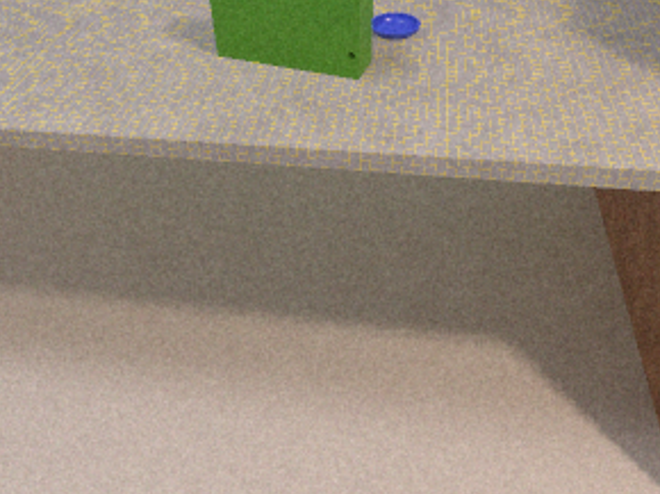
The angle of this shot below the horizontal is 45°.
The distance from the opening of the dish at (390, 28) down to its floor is 9 mm.
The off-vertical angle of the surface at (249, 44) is 0°.
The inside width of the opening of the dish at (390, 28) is 63 mm.
